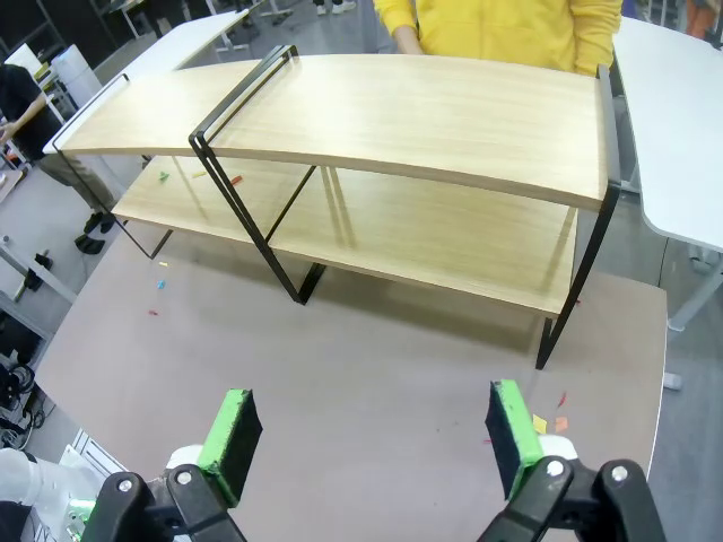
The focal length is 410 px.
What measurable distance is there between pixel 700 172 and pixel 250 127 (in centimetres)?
88.9

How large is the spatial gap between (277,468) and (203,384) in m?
0.20

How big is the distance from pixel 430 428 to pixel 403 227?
0.28 m

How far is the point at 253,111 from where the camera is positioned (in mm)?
436

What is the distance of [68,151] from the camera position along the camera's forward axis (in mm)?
552

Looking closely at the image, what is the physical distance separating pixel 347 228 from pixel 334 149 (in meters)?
0.19

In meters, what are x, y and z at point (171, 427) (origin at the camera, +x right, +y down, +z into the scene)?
(-0.323, 0.251, 0.609)

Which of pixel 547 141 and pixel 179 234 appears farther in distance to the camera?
pixel 179 234

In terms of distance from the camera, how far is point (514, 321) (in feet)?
1.94

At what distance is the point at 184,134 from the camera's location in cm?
45.0

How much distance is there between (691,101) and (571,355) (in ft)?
2.84

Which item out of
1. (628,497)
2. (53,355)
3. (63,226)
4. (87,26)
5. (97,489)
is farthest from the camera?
(87,26)

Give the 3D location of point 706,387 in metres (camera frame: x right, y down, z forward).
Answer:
(1.149, 0.364, 0.980)

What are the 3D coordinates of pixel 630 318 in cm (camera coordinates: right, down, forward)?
(42.1, 6.3, 54.4)

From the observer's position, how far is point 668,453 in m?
0.92

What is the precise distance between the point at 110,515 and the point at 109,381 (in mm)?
760

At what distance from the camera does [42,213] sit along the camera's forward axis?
255.4cm

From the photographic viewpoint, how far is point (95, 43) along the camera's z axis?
10.721ft

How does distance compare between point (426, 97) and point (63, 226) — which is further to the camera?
point (63, 226)

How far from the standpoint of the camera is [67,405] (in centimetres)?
66.9

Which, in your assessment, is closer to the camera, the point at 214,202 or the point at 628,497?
the point at 628,497

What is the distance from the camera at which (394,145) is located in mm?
348

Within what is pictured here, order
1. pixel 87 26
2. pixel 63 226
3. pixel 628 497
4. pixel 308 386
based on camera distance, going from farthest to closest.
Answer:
pixel 87 26
pixel 63 226
pixel 308 386
pixel 628 497
